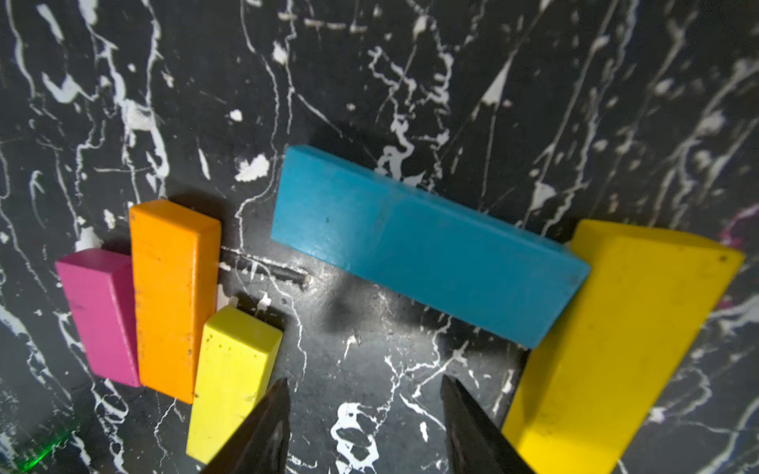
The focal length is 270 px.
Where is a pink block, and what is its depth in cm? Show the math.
Location: (101, 316)
Edges: (92, 248), (103, 377)
Span in the image = sqrt((103 - 92)^2 + (377 - 248)^2) = 129 px
Physical span: about 6.2 cm
Depth = focal length * physical span / span in the image = 270 * 6.2 / 129 = 13.0 cm
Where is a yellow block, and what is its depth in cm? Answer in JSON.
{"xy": [615, 340], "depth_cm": 7.4}
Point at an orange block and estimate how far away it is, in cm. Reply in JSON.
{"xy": [172, 295], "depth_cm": 10.6}
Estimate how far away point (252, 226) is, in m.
0.104
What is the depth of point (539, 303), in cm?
7.6
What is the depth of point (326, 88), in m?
0.083
